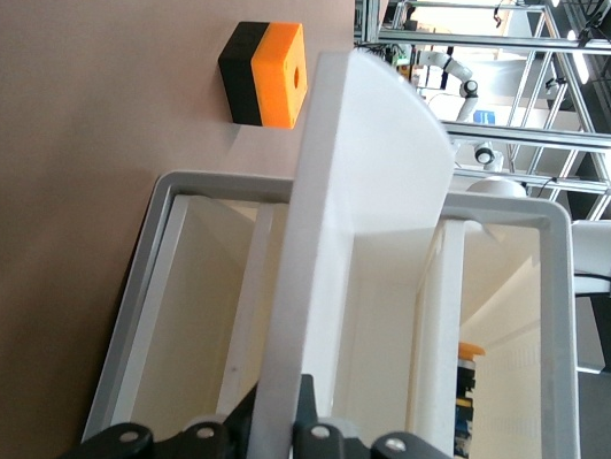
[request] Which one is more distant from the lens: the surface at 178,399 or the surface at 24,437? Reply in plain English.
[reply] In this photo, of the surface at 178,399 and the surface at 24,437, the more distant one is the surface at 178,399.
[request] In terms of distance from the camera, does the surface at 116,229 exceed the surface at 260,163?
[reply] Nope.
[request] What's the distance from my viewpoint to the surface at 330,123 (centimeters)? No need to be exact. Reply in plain English.
[reply] From where the picture was taken, the surface at 330,123 is about 15 centimetres away.
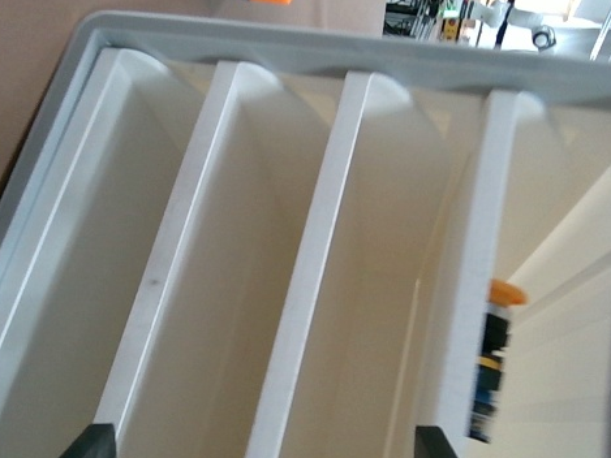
[request] What's the distance from my viewpoint to the surface at 563,328 (centimeters)? No need to be exact. Reply in plain English.
[reply] From where the picture was taken, the surface at 563,328 is about 27 centimetres away.
